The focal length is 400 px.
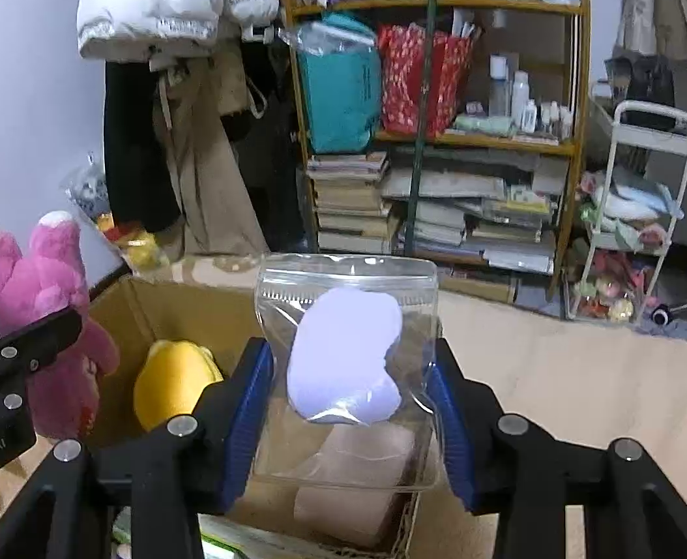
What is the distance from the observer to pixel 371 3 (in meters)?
0.74

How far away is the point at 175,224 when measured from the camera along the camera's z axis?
3.322 feet

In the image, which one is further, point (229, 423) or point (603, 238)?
point (603, 238)

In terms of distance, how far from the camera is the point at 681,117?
0.50 meters

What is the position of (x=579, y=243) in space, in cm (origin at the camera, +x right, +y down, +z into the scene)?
(66.6, -8.9, 99.1)

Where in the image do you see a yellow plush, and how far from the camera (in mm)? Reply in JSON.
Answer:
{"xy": [174, 381], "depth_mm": 269}

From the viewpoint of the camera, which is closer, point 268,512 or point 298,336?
point 298,336

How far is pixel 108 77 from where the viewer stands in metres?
0.77

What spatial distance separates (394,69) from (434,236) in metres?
0.43

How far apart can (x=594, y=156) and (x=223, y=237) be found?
1.00m

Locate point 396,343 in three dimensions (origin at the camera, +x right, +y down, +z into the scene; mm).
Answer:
(14, 17, 108)

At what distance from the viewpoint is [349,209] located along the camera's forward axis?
1031mm

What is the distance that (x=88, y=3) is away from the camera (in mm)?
480

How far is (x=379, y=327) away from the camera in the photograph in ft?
0.36

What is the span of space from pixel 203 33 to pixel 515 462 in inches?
31.28

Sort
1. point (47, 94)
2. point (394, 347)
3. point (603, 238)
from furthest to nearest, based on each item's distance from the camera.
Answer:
1. point (47, 94)
2. point (603, 238)
3. point (394, 347)

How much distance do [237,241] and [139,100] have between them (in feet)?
1.56

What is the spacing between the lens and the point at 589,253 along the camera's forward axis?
0.74m

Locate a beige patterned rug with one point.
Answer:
(643, 433)
